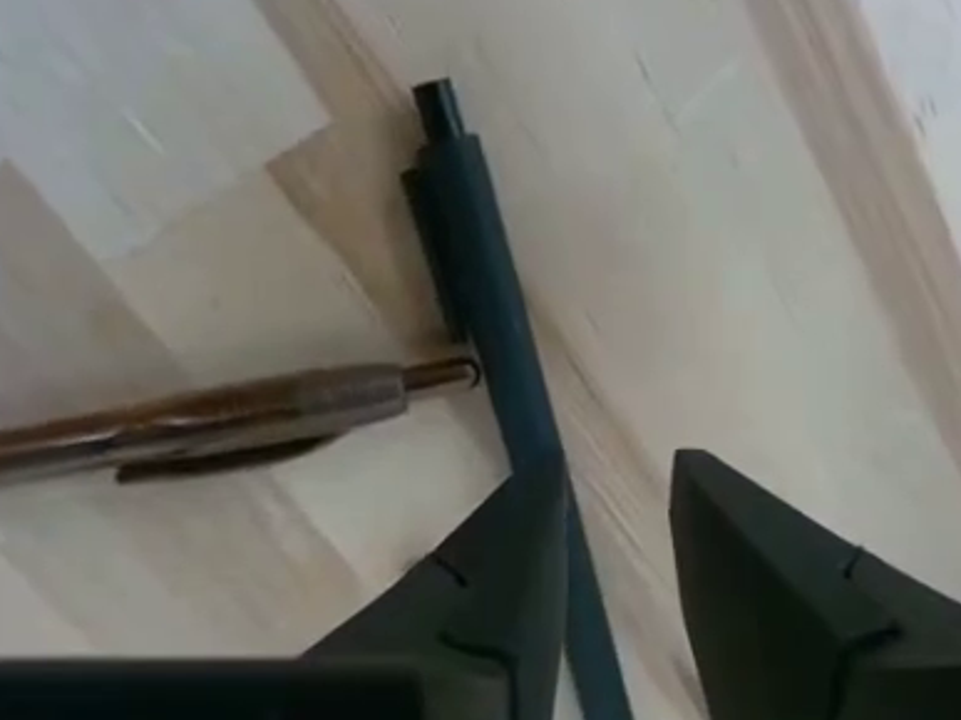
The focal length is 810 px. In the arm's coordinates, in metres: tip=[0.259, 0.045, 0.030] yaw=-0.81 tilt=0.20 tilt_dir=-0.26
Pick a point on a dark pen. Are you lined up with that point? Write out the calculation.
Dark pen: pixel (512, 386)
Going straight down, the gripper lands at: (577, 395)
Error right in the image ≈ -0.013 m
Error up in the image ≈ 0.004 m
Image right, in the arm's axes = (cos(yaw), sin(yaw)) = (cos(-0.81), sin(-0.81)) = (0.689, -0.724)
Image up, in the arm's axes = (-sin(yaw), cos(yaw)) = (0.724, 0.689)
Move = error right × image right + error up × image up = -0.013 × (0.689, -0.724) + 0.004 × (0.724, 0.689) = (-0.006, 0.012) m
New position = tip + move = (0.259, 0.045) + (-0.006, 0.012) = (0.253, 0.057) m
Distance to move = √((-0.006)² + 0.012²) = 0.013 m
Lined up (within 0.02 m)? 0.013 < 0.02, so yes
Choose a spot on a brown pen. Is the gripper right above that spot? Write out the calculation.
Brown pen: pixel (117, 440)
Going straight down, the gripper lands at: (577, 395)
Error right in the image ≈ -0.077 m
Error up in the image ≈ -0.001 m
Image right, in the arm's axes = (cos(yaw), sin(yaw)) = (cos(-0.81), sin(-0.81)) = (0.689, -0.724)
Image up, in the arm's axes = (-sin(yaw), cos(yaw)) = (0.724, 0.689)
Move = error right × image right + error up × image up = -0.077 × (0.689, -0.724) + (-0.001) × (0.724, 0.689) = (-0.054, 0.055) m
New position = tip + move = (0.259, 0.045) + (-0.054, 0.055) = (0.205, 0.100) m
Distance to move = √((-0.054)² + 0.055²) = 0.077 m
Lined up (within 0.02 m)? 0.077 ≥ 0.02, so no
